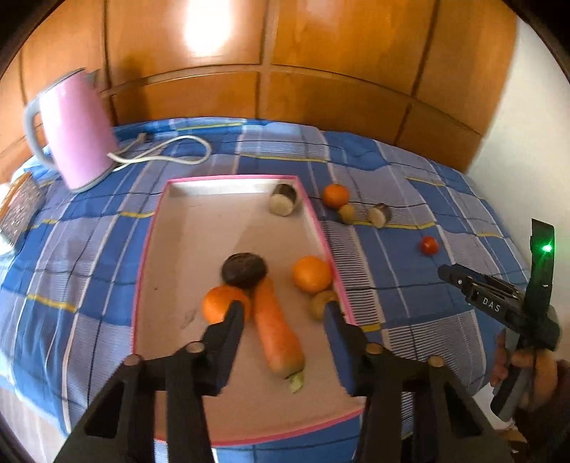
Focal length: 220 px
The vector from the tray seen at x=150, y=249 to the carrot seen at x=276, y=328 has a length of 151 mm.
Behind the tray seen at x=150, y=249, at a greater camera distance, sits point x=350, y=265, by 49 mm.
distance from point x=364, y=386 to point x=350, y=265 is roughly 195 mm
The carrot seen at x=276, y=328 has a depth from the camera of 166 mm.
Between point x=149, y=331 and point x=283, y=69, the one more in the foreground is point x=149, y=331.
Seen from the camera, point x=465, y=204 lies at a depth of 402 mm.
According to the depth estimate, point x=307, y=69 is 359 mm from the camera.
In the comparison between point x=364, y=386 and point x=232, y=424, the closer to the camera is point x=364, y=386.
